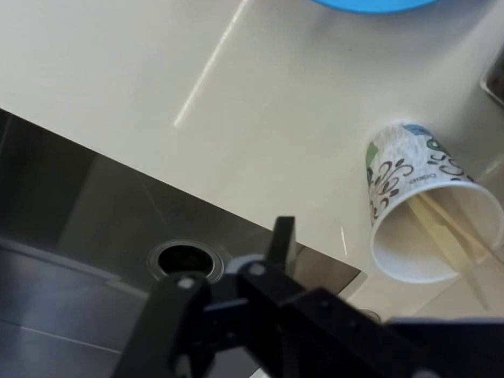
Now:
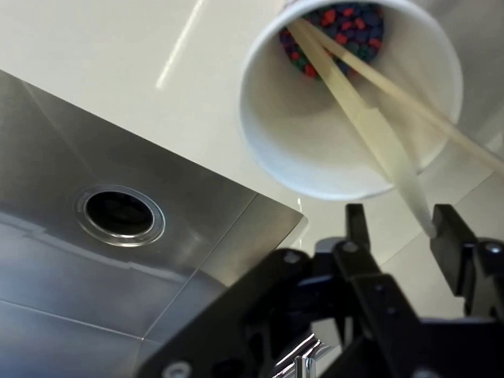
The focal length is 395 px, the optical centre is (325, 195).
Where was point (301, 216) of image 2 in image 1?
[358, 271]
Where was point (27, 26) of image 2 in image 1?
[189, 157]
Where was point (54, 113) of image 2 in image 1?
[147, 187]
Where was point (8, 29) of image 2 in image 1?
[175, 159]
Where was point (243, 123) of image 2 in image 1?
[374, 245]
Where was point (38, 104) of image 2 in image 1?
[135, 181]
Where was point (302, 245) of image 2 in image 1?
[359, 294]
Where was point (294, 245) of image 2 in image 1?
[352, 295]
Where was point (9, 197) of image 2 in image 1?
[95, 252]
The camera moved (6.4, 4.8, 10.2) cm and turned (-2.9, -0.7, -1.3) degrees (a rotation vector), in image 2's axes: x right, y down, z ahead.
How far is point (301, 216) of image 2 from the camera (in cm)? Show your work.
Same point in image 1: (358, 271)
Lens distortion: small
Corrected for the turn = (358, 271) rotated by (2.9, 0.7, 1.3) degrees = (361, 251)
Parallax in x = 361 - 301 = 60 px
Pixels from centre = 361 - 325 = 36 px
Depth = (focal length * move right - pixels from centre * move ahead) / parallax = (395 * 6.4 - 36 * 10.2) / 60 = (2528 - 367.2) / 60 = 2160.8 / 60 = 36.0 cm
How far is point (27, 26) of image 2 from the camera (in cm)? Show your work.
Same point in image 1: (189, 157)
Lens distortion: small
Corrected for the turn = (189, 157) rotated by (2.9, 0.7, 1.3) degrees = (195, 134)
Parallax in x = 195 - 27 = 168 px
Pixels from centre = 195 - 325 = -130 px
Depth = (focal length * move right - pixels from centre * move ahead) / parallax = (395 * 6.4 - (-130) * 10.2) / 168 = (2528 - (-1326)) / 168 = 3854 / 168 = 22.9 cm
